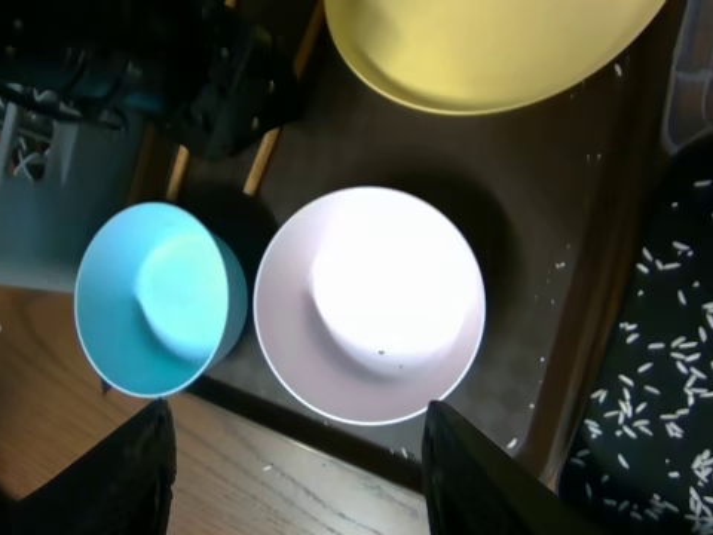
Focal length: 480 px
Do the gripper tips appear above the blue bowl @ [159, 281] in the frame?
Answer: No.
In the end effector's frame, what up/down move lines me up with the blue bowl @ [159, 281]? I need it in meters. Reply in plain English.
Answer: In the end effector's frame, the vertical correction needed to align with the blue bowl @ [159, 281] is 0.085 meters down.
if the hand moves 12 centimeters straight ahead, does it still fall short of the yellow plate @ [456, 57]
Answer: yes
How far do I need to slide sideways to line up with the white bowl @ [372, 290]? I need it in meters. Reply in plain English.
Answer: Lining my fingers up with the white bowl @ [372, 290] takes a sideways move of 0.045 meters to the right.
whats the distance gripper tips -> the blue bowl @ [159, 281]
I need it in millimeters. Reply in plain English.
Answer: The distance from the fingertips to the blue bowl @ [159, 281] is 274 millimeters.
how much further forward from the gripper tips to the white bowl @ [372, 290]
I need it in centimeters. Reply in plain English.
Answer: Looking down the gripper's axis, the fingertips are behind the white bowl @ [372, 290] by 18.2 centimeters.
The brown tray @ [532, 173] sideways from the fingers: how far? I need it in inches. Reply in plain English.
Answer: To line the gripper up with the brown tray @ [532, 173], it needs to move 5.1 inches to the right.
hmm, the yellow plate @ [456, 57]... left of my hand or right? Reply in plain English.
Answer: For alignment with the yellow plate @ [456, 57], the direction of travel is right.
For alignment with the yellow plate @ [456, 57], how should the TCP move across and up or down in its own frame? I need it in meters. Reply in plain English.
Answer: The in-plane displacement from the gripper axis to the yellow plate @ [456, 57] amounts to 0.094 meters to the right and 0.066 meters up.
